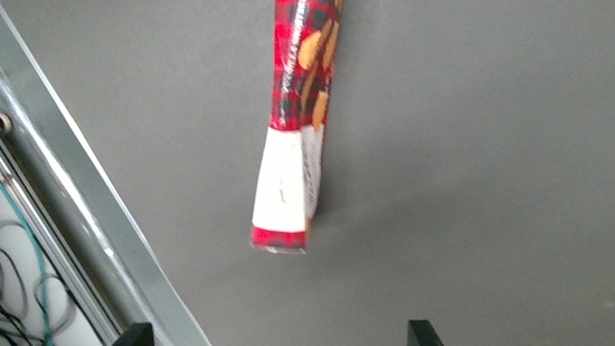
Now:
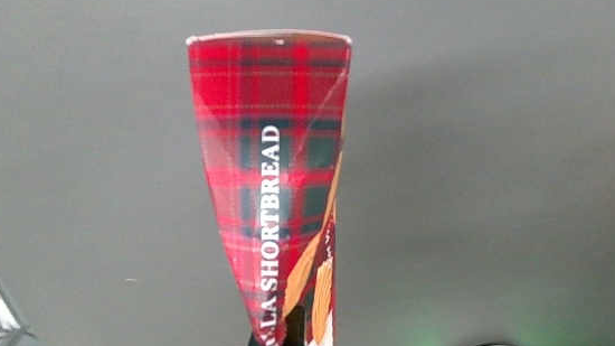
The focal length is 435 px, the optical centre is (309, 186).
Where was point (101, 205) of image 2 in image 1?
[369, 292]
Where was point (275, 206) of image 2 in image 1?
moved
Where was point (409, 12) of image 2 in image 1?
out of view
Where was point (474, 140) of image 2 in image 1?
out of view
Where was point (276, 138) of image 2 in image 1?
moved
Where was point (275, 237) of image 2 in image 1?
moved
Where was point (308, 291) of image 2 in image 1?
moved
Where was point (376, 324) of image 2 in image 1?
out of view
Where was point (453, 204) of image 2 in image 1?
out of view
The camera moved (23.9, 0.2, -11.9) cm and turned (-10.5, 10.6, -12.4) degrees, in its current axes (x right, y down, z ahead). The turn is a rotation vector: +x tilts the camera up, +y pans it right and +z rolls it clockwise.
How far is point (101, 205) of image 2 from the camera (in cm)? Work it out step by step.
In image 1: (369, 292)
Lens distortion: small
With the camera's turn undone = (369, 292) rotated by (10.5, -10.6, 12.4) degrees = (273, 212)
Parallax in x = 273 - 101 = 172 px
Pixels from centre = 273 - 309 = -36 px
Depth = (focal length * move right - pixels from centre * move ahead) / parallax = (435 * 23.9 - (-36) * (-11.9)) / 172 = (10396.5 - 428.4) / 172 = 9968.1 / 172 = 58.0 cm
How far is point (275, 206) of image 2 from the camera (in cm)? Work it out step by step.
In image 1: it moved, so can't triangulate
Estimated depth ≈ 10.8 cm
